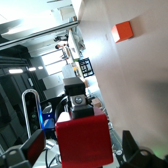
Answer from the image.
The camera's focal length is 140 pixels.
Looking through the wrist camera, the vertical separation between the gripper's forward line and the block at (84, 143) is 0.4 cm down.
